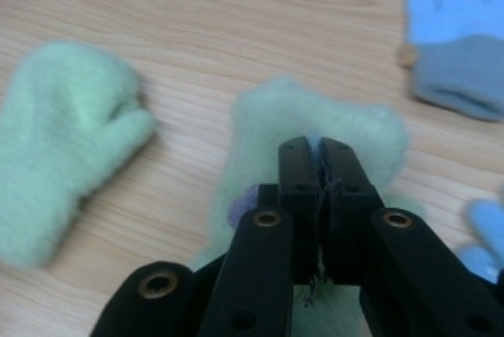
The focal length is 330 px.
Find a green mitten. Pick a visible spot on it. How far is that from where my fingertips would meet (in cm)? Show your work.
Where the fingertips would meet: at (305, 177), depth ≈ 11.2 cm
Green mitten: at (72, 123), depth ≈ 16.3 cm
Forward = object depth − fingertip depth = 16.3 − 11.2 = 5.1 cm
Right of the fingertips ≈ -11.0 cm
Down from the fingertips ≈ -2.3 cm
Straight-line distance = √(forward² + right² + down²) = √(5.1² + (-11.0)² + (-2.3)²) = 12.3 cm
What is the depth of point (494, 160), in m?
0.18
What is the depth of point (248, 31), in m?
0.22
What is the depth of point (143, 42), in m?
0.22
